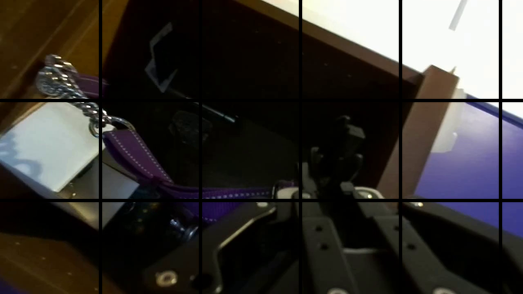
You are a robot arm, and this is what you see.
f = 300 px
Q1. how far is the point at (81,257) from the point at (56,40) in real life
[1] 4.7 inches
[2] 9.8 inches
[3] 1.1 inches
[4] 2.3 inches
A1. [2] 9.8 inches

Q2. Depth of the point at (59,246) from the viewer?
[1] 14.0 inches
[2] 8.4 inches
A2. [1] 14.0 inches

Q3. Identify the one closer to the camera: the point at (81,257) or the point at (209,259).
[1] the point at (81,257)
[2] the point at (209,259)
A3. [2] the point at (209,259)

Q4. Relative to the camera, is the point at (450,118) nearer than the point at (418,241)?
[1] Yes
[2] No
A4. [2] No

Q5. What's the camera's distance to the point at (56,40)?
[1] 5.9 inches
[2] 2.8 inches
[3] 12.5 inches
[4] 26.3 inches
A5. [3] 12.5 inches

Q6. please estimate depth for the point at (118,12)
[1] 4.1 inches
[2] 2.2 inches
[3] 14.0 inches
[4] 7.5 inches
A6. [3] 14.0 inches

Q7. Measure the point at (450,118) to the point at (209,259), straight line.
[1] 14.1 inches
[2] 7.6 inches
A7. [1] 14.1 inches

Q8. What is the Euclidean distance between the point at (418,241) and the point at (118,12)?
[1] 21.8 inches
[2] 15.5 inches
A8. [2] 15.5 inches

